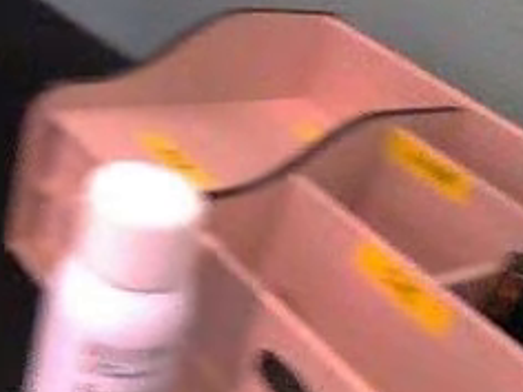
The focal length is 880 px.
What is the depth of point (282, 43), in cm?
50.1
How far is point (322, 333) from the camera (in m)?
0.380
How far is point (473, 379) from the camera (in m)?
0.323
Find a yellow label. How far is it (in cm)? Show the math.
Location: (417, 300)
Opposite edges: (358, 248), (449, 326)
Apparent span = √((449 − 358)² + (326 − 248)²) = 120 px
Actual span ≈ 4.9 cm
Depth = focal length × actual span / apparent span = 880 × 4.9 / 120 = 35.9 cm
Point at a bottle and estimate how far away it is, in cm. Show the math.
Location: (116, 306)
Opposite edges: (37, 335), (175, 375)
Apparent span = √((175 − 37)² + (375 − 335)²) = 144 px
Actual span ≈ 4.5 cm
Depth = focal length × actual span / apparent span = 880 × 4.5 / 144 = 27.5 cm
